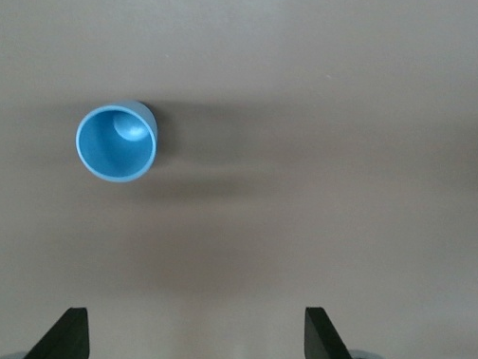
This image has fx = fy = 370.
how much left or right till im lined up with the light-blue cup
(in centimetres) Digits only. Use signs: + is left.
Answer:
12.3
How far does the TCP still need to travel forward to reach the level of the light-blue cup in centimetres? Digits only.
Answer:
30.8
